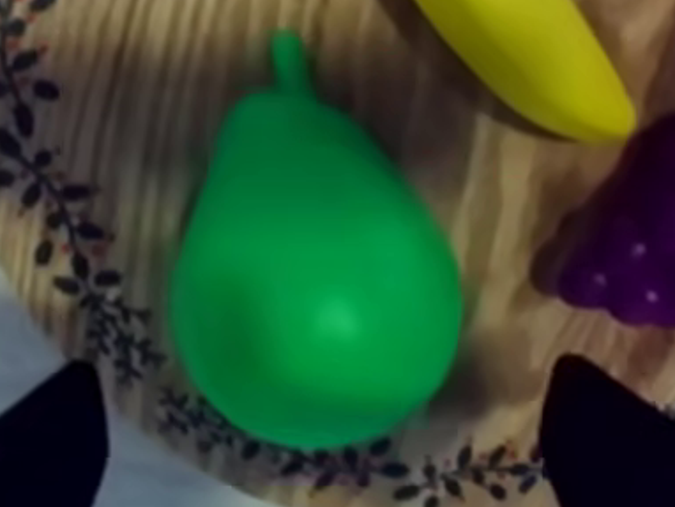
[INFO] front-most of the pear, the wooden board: the pear
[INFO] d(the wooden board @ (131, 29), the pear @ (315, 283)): 3 inches
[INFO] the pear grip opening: 3 inches
